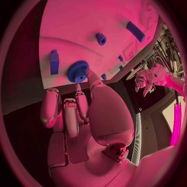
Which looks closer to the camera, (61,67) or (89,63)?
(61,67)

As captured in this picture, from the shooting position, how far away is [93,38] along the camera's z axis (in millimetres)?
69

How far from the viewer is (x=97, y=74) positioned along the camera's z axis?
0.695 ft

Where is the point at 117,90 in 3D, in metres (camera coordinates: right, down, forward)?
(0.717, -0.062, 1.405)

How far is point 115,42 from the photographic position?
9.6cm

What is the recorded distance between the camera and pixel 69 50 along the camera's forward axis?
0.078 meters

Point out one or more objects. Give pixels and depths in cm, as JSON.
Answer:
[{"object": "small blue block", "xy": [54, 61], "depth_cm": 5.5}, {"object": "gear", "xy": [77, 71], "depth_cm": 11.5}]

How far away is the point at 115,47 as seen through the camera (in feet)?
0.370

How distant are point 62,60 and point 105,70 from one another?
17.8 centimetres

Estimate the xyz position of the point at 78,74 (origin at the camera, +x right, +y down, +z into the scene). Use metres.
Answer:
(-0.030, -0.035, 0.114)

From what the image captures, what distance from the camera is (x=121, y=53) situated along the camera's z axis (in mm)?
156

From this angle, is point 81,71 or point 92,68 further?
point 92,68

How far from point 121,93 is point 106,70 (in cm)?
166.1

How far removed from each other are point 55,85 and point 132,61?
45.6 centimetres

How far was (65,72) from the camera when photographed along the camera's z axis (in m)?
0.115

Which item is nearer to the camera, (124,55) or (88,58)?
(88,58)

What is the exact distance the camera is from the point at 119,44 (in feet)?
0.348

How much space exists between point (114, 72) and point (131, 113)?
218.6cm
